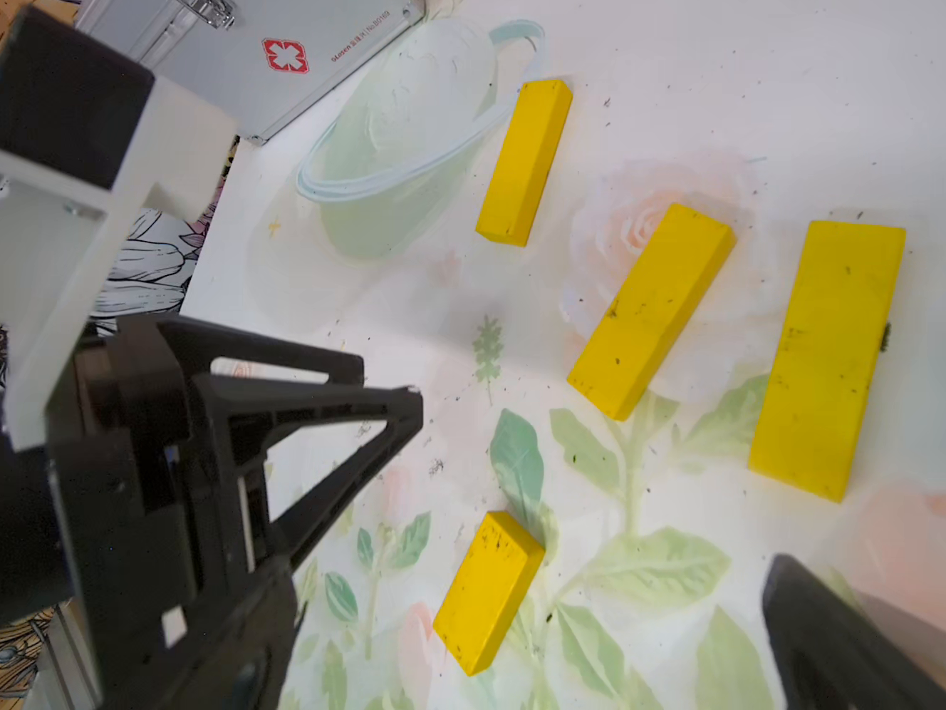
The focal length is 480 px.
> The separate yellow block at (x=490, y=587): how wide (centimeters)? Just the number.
3
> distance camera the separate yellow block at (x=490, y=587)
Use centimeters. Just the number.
22
